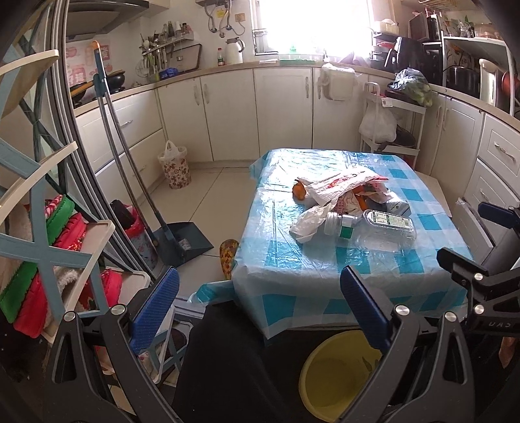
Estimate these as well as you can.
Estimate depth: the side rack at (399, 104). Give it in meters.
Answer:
0.750m
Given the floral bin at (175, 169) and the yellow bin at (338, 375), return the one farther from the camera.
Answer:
the floral bin
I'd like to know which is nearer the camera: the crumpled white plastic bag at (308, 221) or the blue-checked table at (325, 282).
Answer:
the blue-checked table
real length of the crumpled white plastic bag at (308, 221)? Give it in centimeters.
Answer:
7.5cm
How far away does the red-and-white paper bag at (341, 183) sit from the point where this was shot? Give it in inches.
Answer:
14.6in
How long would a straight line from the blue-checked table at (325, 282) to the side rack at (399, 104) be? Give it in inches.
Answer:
41.4in
